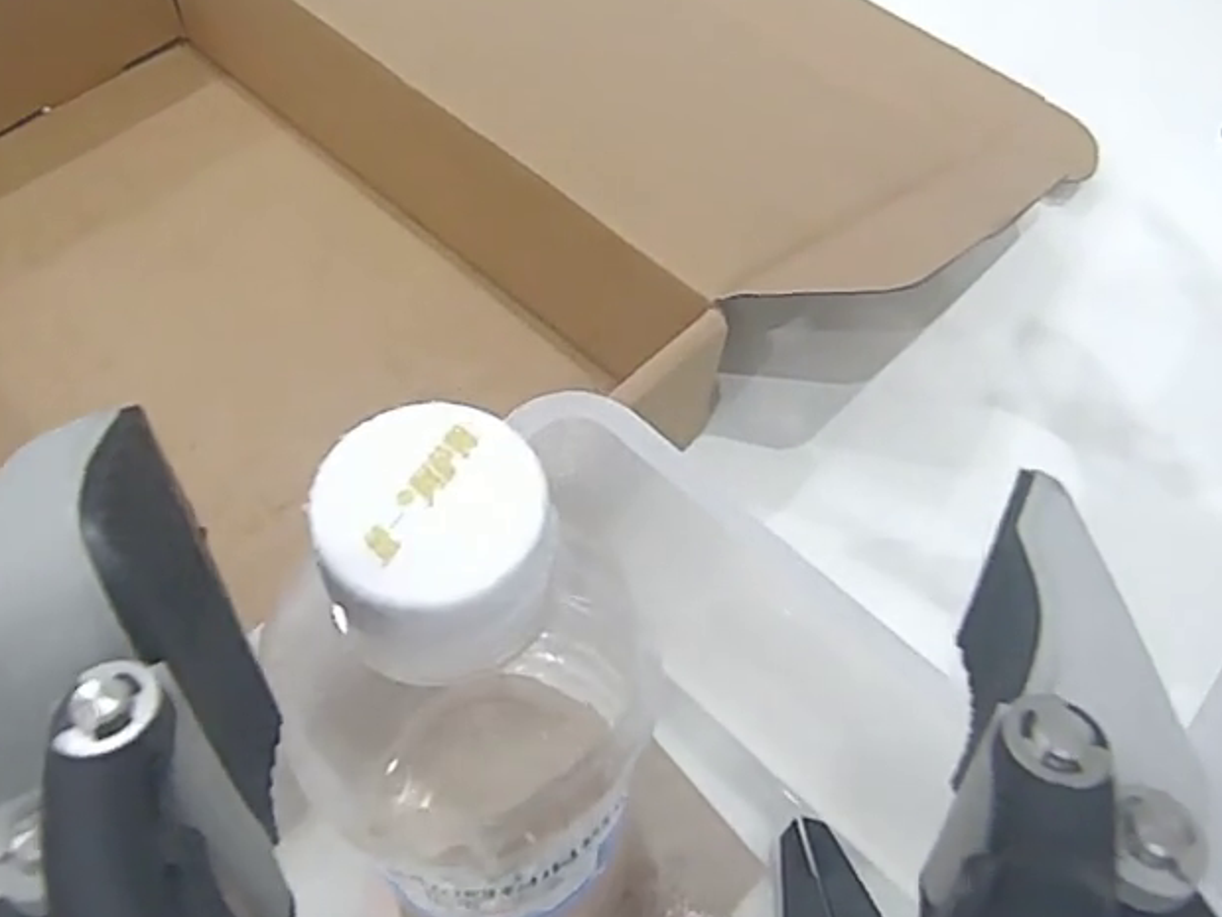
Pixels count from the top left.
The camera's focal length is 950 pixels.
* **camera depth of the bottle cap (m):** 0.112
* **the bottle cap physical width (m):** 0.028
